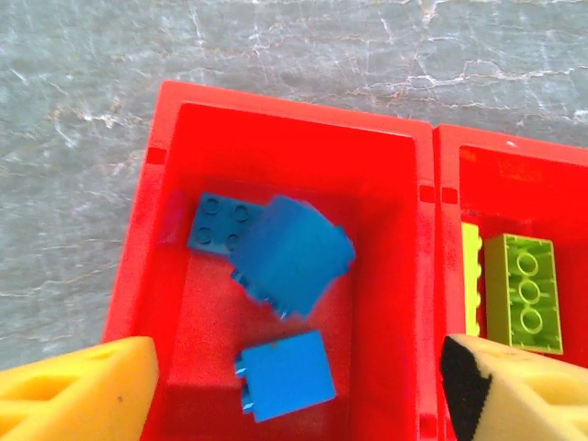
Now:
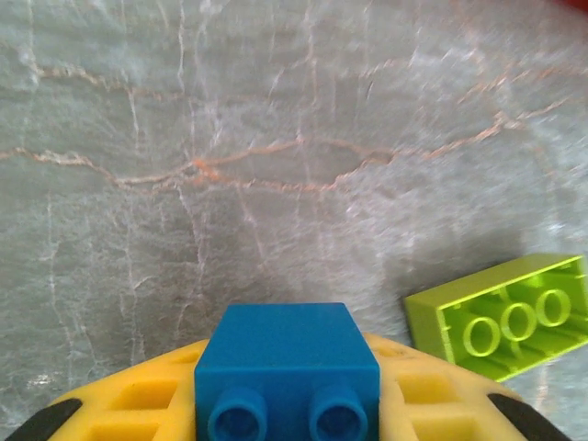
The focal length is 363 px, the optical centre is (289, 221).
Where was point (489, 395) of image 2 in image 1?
on the gripper
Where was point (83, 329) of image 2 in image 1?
out of view
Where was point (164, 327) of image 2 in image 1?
out of view
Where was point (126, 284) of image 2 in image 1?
out of view
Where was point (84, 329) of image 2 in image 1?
out of view
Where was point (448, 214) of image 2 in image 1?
out of view
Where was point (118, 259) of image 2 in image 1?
out of view
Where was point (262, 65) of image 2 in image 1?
out of view
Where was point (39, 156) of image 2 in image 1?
out of view
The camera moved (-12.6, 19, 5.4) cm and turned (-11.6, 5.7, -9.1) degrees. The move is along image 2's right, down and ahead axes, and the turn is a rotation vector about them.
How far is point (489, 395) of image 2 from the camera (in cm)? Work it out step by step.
In image 1: it moves with the camera, so can't triangulate
Depth by eye ≈ 6.1 cm
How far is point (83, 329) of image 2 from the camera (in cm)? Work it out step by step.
In image 1: out of view, so can't triangulate
Depth by eye ≈ 10.9 cm
